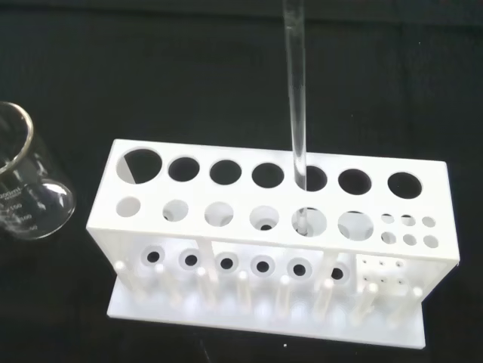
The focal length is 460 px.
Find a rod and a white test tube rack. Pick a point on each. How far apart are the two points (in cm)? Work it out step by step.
Rod: at (294, 18), depth ~ 18.9 cm
White test tube rack: at (205, 252), depth ~ 30.7 cm
Offset in the image plane ~ 12.3 cm
Depth offset = 30.7 - 18.9 = 11.8 cm
Straight-line distance = sqrt(offset in the image plane**2 + depth offset**2) = sqrt(12.3**2 + 11.8**2) = 17.0 cm
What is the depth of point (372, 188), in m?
0.30
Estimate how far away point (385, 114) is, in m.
0.44
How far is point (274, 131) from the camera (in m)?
0.43
